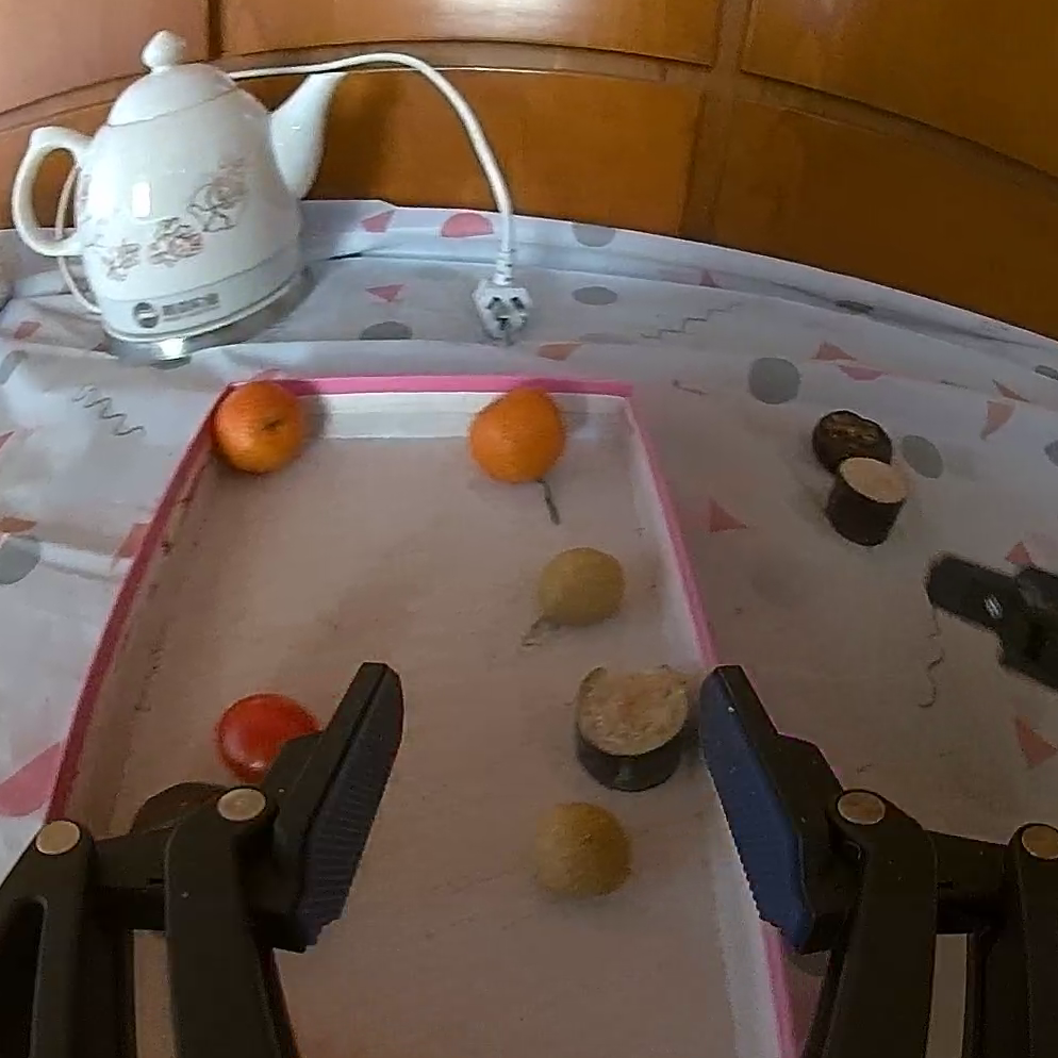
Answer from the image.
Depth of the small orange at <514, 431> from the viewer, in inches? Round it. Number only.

10

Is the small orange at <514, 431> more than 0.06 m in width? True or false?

false

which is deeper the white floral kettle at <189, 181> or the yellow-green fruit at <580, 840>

white floral kettle

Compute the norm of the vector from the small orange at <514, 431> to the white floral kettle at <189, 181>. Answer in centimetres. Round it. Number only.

24

